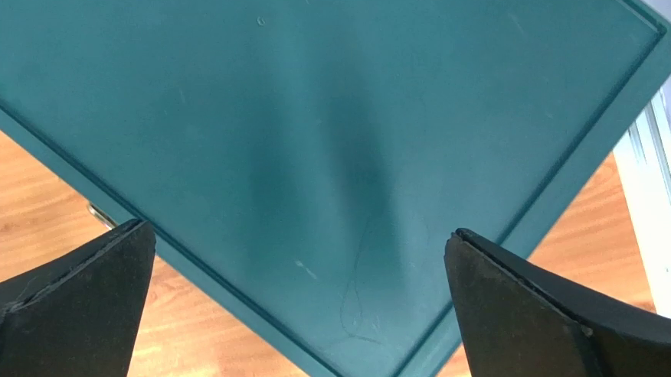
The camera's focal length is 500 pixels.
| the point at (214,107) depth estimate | 22.5 centimeters |
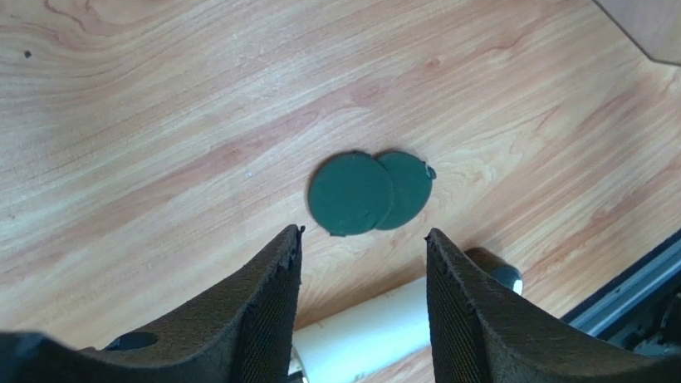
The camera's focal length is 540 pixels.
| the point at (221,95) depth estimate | 28.6 centimeters |
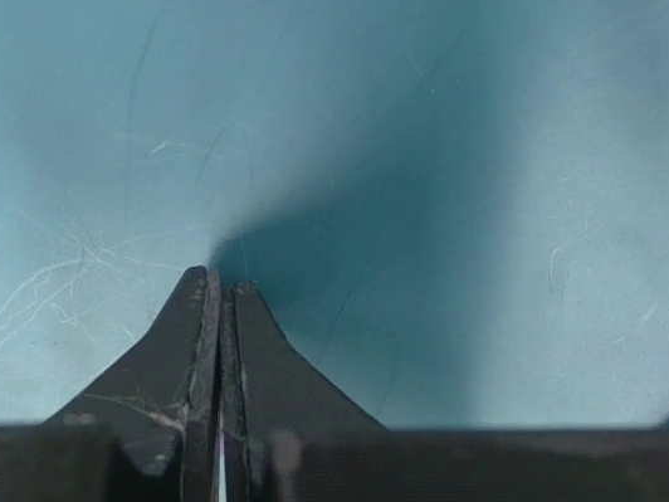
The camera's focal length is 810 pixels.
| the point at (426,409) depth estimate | 15.0 centimeters |
